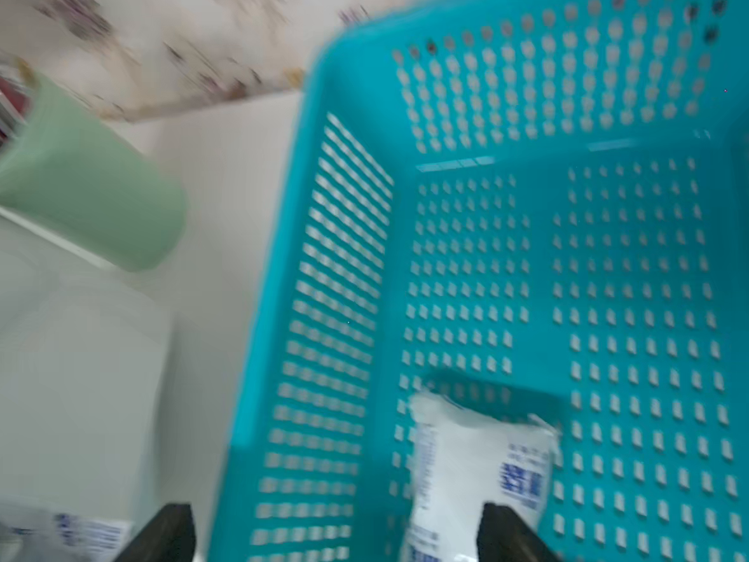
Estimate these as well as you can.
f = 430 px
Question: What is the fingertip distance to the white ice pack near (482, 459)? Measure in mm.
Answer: 137 millimeters.

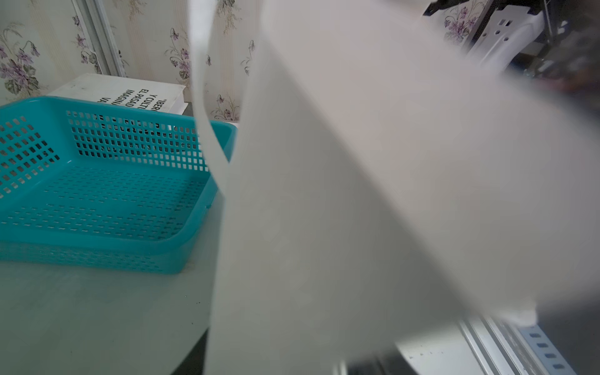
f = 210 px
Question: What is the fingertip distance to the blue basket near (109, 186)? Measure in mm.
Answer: 431 millimeters.

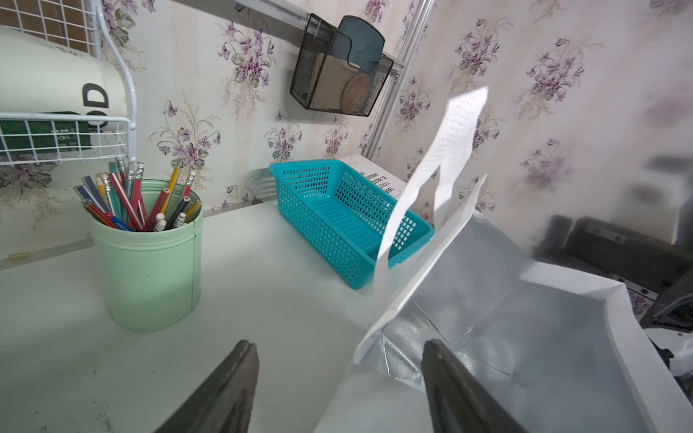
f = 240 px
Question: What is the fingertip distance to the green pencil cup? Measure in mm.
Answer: 262 millimeters.

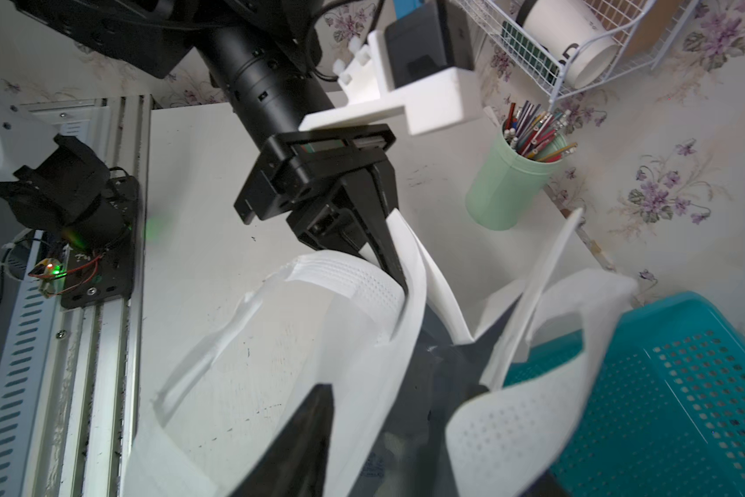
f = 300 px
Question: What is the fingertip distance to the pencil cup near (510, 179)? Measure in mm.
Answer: 411 millimeters.

